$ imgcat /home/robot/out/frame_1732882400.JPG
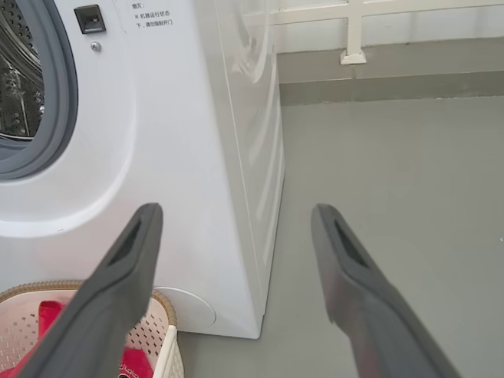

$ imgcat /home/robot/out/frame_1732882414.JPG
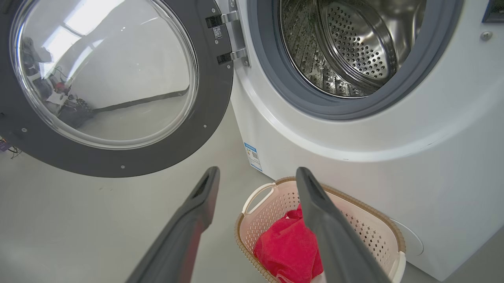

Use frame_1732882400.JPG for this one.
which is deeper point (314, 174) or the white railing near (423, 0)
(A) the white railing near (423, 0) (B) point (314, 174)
A
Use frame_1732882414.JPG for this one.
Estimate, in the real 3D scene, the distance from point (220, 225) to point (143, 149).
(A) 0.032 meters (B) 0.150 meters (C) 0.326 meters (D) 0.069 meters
C
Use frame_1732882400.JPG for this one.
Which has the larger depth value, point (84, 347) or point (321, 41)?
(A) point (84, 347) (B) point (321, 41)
B
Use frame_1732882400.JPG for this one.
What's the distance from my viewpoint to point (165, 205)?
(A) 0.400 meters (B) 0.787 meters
A
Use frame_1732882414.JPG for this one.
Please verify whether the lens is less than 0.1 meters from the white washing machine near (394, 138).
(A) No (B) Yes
A
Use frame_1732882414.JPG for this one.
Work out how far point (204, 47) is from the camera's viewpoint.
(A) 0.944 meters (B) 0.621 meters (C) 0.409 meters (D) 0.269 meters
C
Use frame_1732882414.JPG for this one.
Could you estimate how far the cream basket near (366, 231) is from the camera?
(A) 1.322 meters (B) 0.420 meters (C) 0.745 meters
B
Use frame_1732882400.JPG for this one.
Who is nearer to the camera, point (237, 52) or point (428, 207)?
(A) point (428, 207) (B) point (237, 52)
B
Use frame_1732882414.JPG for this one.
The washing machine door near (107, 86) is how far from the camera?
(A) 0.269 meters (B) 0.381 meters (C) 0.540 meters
B
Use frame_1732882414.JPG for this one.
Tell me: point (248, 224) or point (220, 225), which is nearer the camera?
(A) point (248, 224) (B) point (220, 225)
A
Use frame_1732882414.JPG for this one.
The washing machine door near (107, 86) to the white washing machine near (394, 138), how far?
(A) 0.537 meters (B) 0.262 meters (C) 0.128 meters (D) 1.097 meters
A
